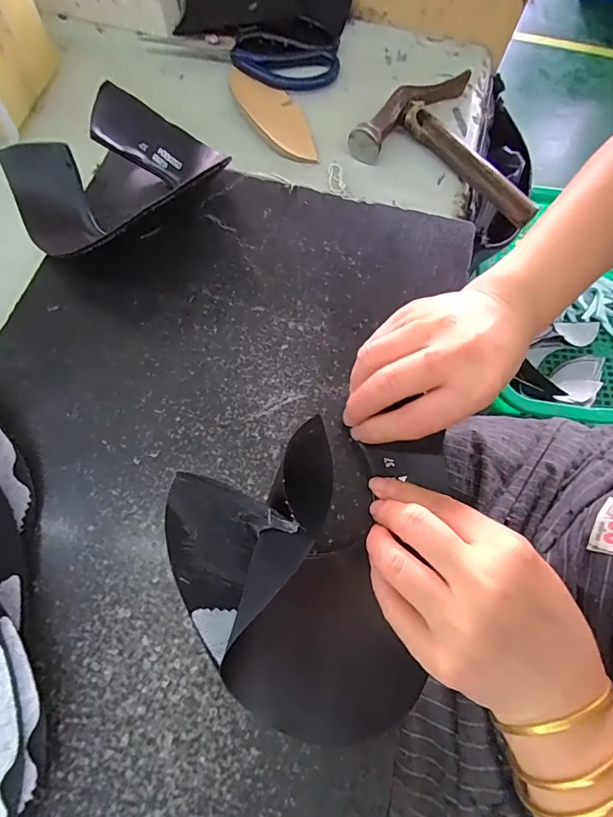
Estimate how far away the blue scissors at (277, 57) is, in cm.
44.0
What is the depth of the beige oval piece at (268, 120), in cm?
41.9
